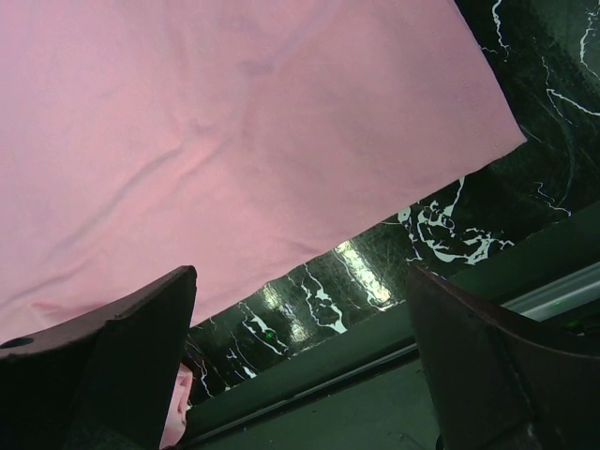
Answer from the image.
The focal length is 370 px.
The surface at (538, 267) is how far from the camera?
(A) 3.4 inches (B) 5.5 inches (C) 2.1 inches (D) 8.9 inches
D
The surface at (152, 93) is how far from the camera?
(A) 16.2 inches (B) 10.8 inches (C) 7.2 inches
B
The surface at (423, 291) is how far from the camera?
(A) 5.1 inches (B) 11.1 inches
A
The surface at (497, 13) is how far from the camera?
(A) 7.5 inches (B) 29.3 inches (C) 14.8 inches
A
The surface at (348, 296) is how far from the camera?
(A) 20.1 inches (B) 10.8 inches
B
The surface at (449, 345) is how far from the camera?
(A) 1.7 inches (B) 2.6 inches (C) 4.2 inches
C
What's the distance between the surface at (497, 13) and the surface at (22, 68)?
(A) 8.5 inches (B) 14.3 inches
B
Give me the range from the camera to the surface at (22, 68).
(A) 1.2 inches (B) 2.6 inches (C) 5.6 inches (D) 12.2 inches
D
